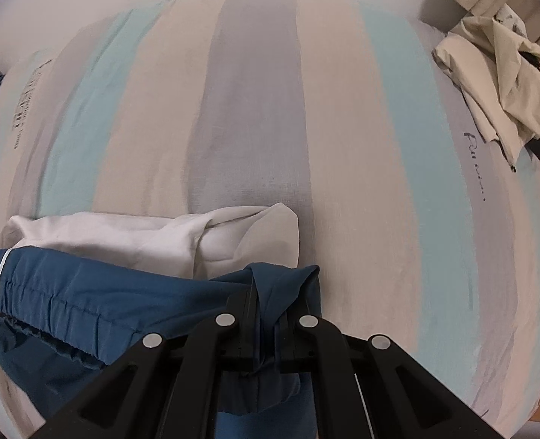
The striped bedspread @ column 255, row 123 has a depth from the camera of 273mm.
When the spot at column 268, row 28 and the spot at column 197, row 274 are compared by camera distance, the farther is the spot at column 268, row 28.
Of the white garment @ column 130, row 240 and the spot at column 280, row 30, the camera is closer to the white garment @ column 130, row 240.
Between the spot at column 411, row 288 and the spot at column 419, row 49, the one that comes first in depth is the spot at column 411, row 288.
